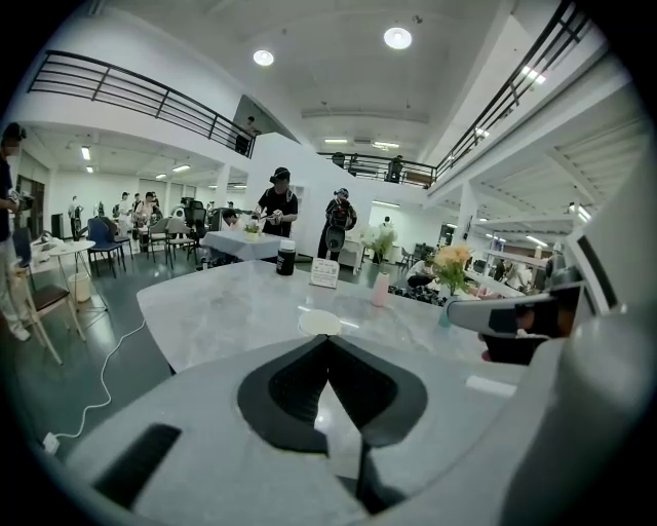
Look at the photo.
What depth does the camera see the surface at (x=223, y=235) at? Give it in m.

1.354

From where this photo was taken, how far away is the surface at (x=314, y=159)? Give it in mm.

3656

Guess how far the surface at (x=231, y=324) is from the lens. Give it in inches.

12.6

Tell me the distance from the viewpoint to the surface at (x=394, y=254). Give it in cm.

513.9

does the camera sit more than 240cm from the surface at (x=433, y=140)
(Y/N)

Y

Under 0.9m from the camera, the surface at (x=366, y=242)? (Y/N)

Y

